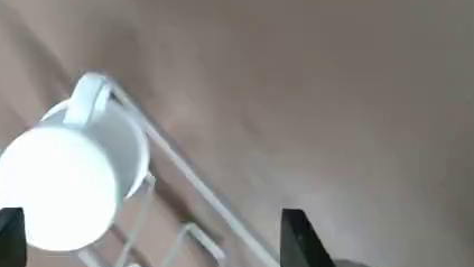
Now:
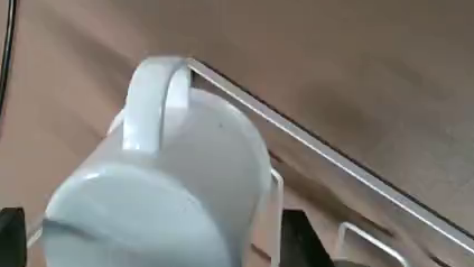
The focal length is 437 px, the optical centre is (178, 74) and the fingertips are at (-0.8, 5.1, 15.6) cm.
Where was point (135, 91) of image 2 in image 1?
[79, 88]
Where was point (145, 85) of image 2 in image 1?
[86, 86]
